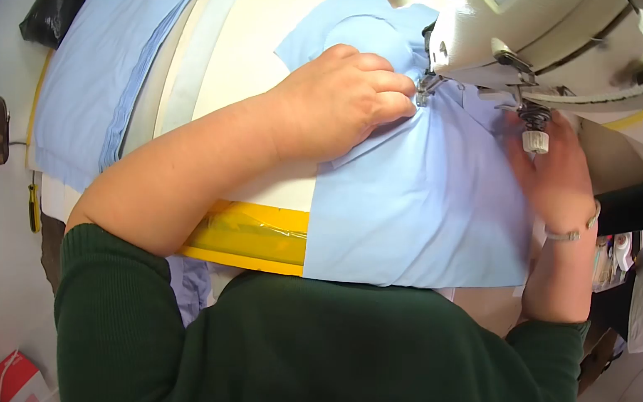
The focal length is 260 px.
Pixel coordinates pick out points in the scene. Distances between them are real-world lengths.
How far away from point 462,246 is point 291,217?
0.180m

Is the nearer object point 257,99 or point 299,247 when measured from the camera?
point 257,99

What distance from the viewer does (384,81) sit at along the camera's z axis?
18.4 cm

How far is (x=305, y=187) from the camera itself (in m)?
0.238

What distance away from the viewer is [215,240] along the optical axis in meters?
0.236

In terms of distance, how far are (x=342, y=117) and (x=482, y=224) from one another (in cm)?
19.2

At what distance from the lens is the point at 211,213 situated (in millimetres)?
239

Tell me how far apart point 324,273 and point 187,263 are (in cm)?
39.5

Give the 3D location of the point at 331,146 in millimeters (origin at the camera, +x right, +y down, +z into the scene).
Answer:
(7, -41, 187)

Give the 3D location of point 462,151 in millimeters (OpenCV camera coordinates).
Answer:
(146, -51, 232)

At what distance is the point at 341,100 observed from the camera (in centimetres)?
17.2

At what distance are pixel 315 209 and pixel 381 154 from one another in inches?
3.18

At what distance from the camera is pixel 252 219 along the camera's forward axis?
0.238 m

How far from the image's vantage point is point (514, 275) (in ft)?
0.788

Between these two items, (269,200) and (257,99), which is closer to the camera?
(257,99)

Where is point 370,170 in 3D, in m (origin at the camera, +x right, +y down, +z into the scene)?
(0.046, -0.028, 0.235)

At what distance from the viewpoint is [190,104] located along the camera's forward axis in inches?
9.05

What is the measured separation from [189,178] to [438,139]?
22.6cm

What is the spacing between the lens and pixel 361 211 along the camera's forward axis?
23.7 centimetres

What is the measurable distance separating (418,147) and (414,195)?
0.152ft
